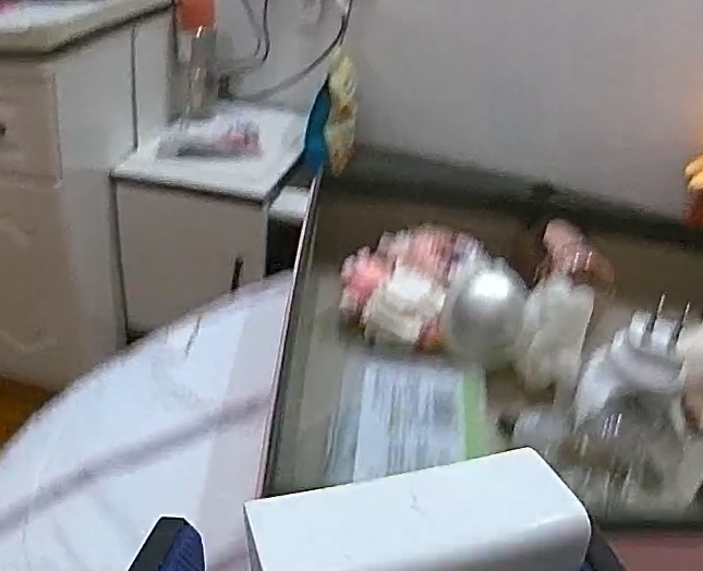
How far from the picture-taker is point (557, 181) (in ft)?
4.48

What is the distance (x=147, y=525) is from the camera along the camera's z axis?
23.1 centimetres

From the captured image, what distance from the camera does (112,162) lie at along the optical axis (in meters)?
1.15

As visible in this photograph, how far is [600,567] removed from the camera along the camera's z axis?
0.09 meters

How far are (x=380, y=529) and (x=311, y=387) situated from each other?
213 millimetres

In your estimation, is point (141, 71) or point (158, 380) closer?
point (158, 380)

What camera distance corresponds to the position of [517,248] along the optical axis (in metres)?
0.40

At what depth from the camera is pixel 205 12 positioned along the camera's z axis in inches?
48.47

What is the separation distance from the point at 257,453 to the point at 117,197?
100.4 centimetres

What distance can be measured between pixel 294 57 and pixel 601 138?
2.136 ft

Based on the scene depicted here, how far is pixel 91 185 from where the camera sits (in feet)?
3.59

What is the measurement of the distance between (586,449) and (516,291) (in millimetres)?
88

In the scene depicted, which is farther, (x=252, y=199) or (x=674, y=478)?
(x=252, y=199)

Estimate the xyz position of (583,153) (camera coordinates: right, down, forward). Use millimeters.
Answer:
(477, -282, 1321)

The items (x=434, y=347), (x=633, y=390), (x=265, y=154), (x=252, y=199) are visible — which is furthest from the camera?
(x=265, y=154)

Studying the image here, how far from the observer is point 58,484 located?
240 mm

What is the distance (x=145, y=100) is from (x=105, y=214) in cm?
23.3

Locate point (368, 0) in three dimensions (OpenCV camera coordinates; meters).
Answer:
(0.032, -0.574, 1.266)

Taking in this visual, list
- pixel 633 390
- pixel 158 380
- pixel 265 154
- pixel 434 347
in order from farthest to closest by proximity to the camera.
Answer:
pixel 265 154
pixel 434 347
pixel 158 380
pixel 633 390

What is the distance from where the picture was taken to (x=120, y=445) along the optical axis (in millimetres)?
263

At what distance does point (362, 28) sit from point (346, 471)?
1228 millimetres

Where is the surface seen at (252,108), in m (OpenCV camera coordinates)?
(-0.210, -0.379, 1.389)

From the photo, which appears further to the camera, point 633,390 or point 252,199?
point 252,199
